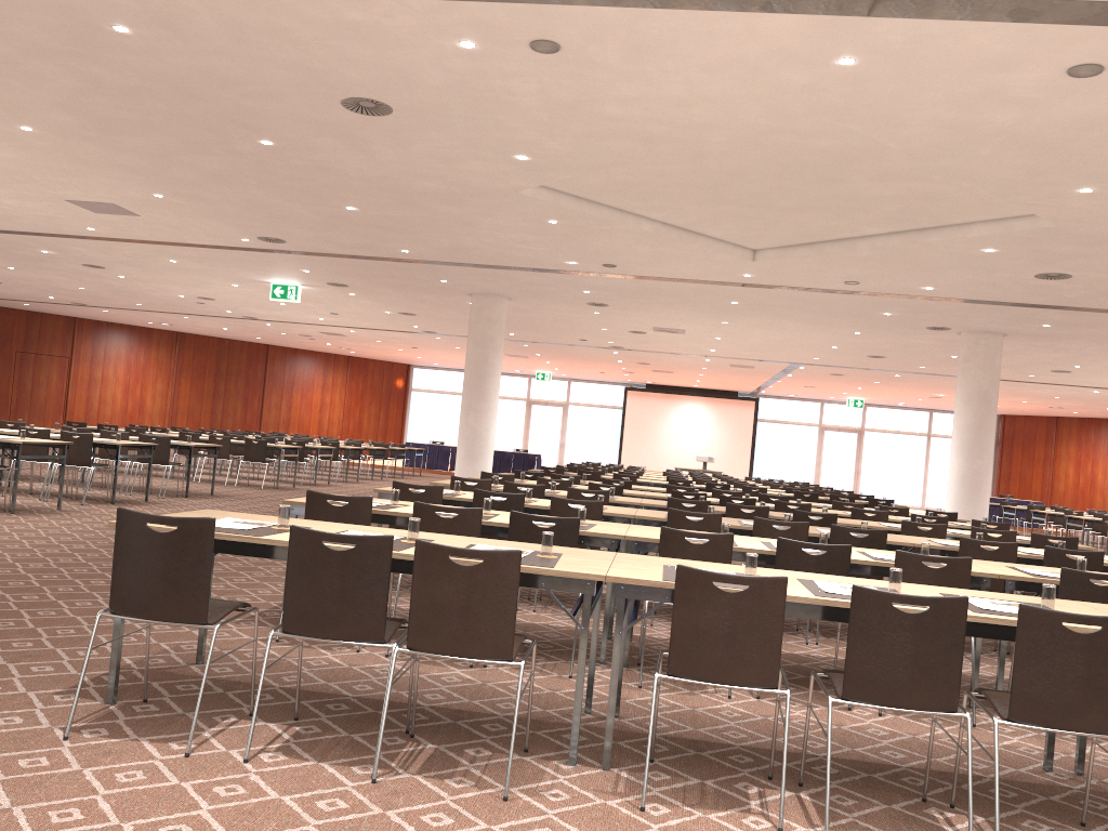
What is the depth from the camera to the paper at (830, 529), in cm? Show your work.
Edges: (810, 531), (855, 532)
True size parallel to the image plane ~ 38.0 cm
Apparent size = sqrt((855 - 810)**2 + (532 - 531)**2) = 45 px
Focal length ~ 960 px
Depth = focal length * true size / apparent size = 960 * 38.0 / 45 = 810.7 cm
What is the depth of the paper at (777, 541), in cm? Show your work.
Edges: (765, 543), (814, 543)
True size parallel to the image plane ~ 31.8 cm
Apparent size = 814 - 765 = 49 px
Depth = focal length * true size / apparent size = 960 * 31.8 / 49 = 623.0 cm
